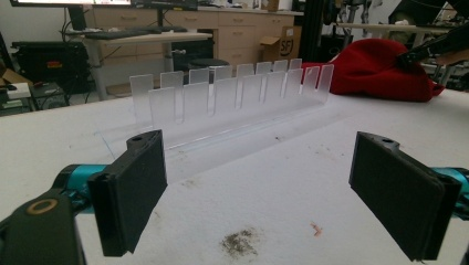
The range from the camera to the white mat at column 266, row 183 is twenty-two centimetres.
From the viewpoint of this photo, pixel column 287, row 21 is three hundred twenty-six centimetres away.
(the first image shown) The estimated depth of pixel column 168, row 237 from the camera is sixteen centimetres.
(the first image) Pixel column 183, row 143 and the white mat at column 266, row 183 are ten centimetres apart.
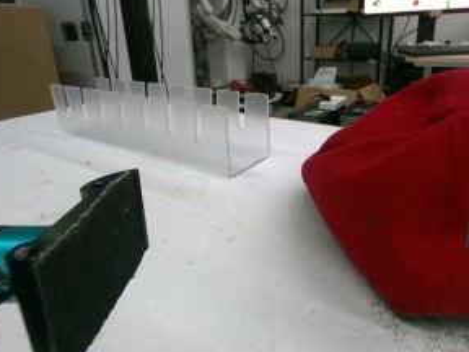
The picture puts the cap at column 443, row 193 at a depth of fifteen centimetres.
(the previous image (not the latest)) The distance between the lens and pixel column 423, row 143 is twenty-nine centimetres.
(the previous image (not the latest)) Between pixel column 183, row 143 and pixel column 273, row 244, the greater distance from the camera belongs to pixel column 183, row 143.
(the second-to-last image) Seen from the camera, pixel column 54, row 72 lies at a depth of two hundred twenty-two centimetres.
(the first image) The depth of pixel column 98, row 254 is fifteen centimetres.
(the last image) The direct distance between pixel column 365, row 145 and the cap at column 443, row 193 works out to five centimetres.
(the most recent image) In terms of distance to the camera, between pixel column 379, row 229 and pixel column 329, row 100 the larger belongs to pixel column 329, row 100.
